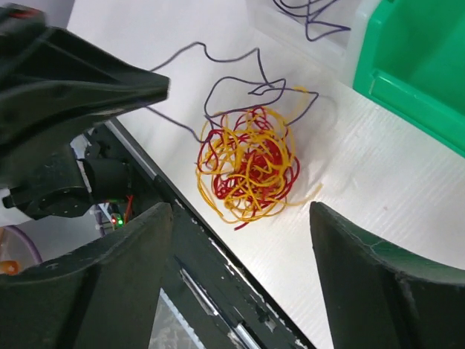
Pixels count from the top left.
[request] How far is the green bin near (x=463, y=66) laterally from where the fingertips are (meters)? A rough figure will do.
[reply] 0.16 m right
